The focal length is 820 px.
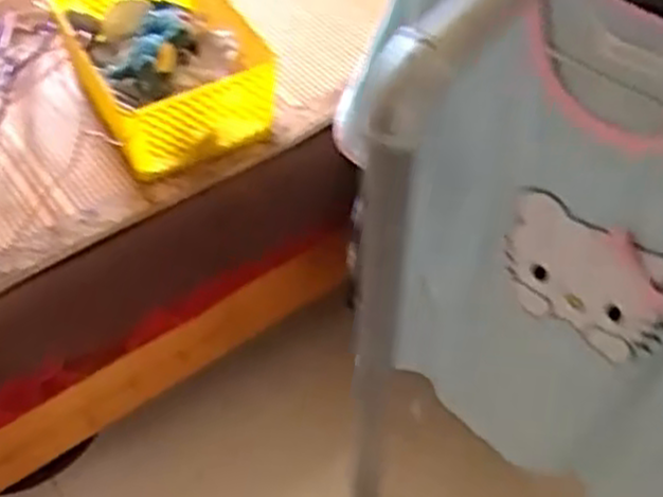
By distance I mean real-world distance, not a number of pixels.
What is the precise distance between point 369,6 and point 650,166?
0.739m

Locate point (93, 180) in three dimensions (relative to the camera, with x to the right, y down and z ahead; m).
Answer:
(-0.294, -0.082, 1.013)

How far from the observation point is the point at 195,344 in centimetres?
122.4

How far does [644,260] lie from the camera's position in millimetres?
697

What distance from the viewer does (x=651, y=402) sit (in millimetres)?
822

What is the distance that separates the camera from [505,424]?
3.441ft

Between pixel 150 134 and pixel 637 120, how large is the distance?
54.7cm

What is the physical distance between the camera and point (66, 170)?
1013 mm

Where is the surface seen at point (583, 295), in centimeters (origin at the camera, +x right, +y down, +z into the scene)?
(23.7, 4.6, 78.8)

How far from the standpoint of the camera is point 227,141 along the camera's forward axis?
104.5cm

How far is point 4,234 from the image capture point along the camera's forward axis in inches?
37.86

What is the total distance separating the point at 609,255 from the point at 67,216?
24.09 inches

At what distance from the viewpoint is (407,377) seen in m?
1.132

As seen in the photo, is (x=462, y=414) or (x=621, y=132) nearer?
(x=621, y=132)

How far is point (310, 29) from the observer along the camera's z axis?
1193mm

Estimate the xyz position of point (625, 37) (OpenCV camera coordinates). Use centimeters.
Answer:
(20.6, -14.7, 60.5)

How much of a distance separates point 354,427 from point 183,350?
27.9 cm

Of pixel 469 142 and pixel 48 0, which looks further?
pixel 48 0

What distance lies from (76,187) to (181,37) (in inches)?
8.95

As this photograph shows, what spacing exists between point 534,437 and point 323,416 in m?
0.329

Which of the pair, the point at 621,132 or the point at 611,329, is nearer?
the point at 621,132

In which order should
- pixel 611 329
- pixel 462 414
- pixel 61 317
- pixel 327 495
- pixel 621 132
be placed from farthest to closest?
pixel 327 495
pixel 462 414
pixel 61 317
pixel 611 329
pixel 621 132

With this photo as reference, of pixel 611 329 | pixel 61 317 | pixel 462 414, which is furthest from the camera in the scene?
pixel 462 414
